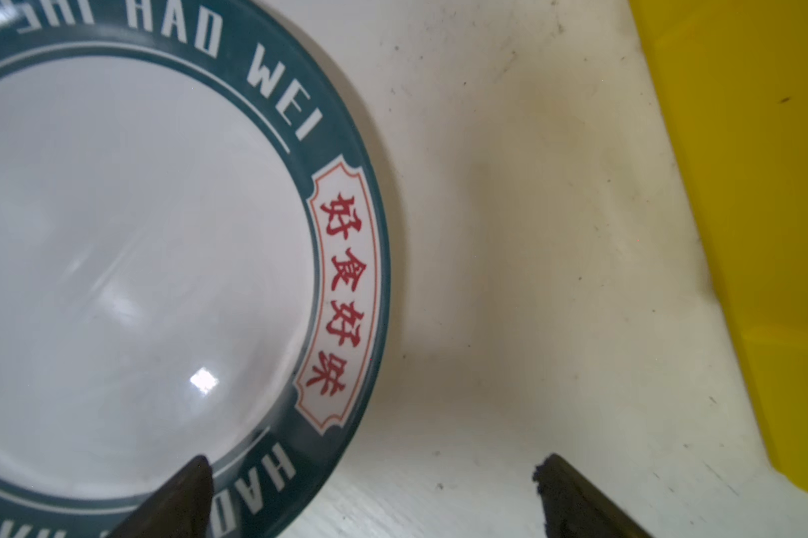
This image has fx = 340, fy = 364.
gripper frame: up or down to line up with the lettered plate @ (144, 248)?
To aim directly at the lettered plate @ (144, 248), the end effector must shift, in its own frame, up.
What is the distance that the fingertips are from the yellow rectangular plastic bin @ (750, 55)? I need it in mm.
I'd put it at 155 millimeters.
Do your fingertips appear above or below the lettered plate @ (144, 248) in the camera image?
In the camera image, the fingertips are below the lettered plate @ (144, 248).
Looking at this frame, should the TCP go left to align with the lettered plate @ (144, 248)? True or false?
true
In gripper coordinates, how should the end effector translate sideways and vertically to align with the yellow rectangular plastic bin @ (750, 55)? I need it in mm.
It's 108 millimeters to the right and 98 millimeters up.
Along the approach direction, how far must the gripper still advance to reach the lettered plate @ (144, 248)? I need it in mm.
Around 42 millimeters to go.
